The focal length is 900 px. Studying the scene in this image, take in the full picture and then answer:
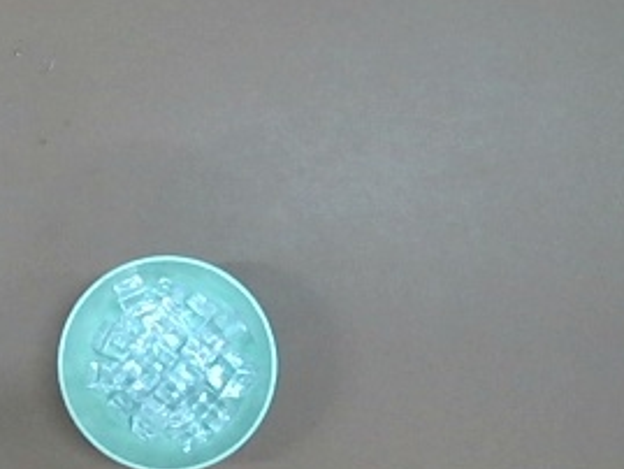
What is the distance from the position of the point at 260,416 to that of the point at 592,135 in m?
0.285

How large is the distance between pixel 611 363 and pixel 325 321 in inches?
7.63

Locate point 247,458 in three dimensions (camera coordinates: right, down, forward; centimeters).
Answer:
(-4.4, 15.1, 59.3)

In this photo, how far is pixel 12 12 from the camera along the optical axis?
58.6 centimetres

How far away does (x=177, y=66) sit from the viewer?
1.956ft

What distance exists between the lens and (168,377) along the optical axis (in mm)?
566

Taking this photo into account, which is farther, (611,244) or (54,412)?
(611,244)

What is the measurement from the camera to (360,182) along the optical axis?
0.606 m

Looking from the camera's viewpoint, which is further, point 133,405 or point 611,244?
point 611,244

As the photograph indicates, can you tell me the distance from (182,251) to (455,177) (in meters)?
0.186

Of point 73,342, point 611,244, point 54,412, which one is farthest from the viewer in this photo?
point 611,244

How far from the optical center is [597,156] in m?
0.623

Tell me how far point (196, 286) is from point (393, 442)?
0.561ft

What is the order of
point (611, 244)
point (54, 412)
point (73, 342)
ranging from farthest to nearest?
point (611, 244) > point (54, 412) > point (73, 342)

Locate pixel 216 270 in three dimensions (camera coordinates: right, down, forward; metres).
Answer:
(-0.059, 0.023, 0.548)

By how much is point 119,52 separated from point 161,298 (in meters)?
0.163

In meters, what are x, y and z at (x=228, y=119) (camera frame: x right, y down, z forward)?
(-0.056, -0.074, 0.599)

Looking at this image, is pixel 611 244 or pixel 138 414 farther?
pixel 611 244

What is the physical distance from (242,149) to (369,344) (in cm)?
15.4

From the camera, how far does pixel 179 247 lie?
1.945 ft

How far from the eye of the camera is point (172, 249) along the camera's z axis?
59.2cm

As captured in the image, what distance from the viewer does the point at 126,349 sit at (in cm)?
56.4

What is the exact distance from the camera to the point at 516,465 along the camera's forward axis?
0.612m
